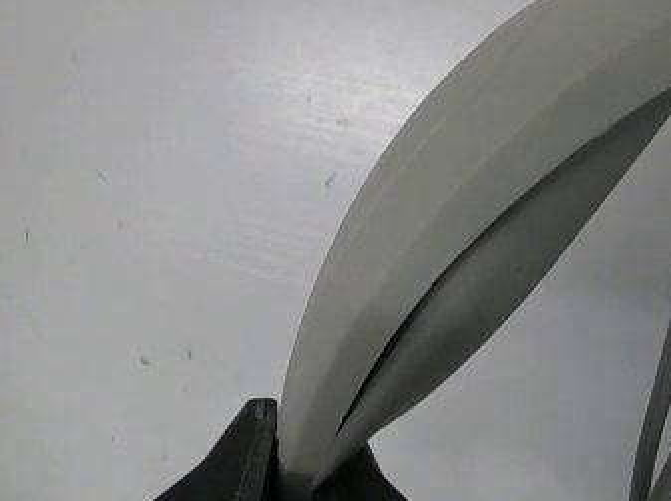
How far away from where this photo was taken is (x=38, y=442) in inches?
16.50

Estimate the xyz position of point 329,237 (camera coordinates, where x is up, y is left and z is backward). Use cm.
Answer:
(0.5, 0.3, -35.1)

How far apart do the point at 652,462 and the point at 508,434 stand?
5.9cm

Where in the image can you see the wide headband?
(494, 120)

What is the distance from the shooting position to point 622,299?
0.313 metres

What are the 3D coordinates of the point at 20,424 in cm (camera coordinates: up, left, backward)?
(-9.6, 17.3, -42.1)

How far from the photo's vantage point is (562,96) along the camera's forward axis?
0.081m

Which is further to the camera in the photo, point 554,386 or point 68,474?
point 68,474

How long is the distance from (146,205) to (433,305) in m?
0.304

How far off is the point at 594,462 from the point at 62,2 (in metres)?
0.321

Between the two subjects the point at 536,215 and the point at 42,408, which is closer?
the point at 536,215

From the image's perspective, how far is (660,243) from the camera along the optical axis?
30.7 cm

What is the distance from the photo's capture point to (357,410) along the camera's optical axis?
3.85 inches

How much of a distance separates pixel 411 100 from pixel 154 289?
0.503ft

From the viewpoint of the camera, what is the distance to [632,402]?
31.6 centimetres

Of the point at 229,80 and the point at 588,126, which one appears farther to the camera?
the point at 229,80

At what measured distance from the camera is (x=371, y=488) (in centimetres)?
9.5

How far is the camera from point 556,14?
90 mm
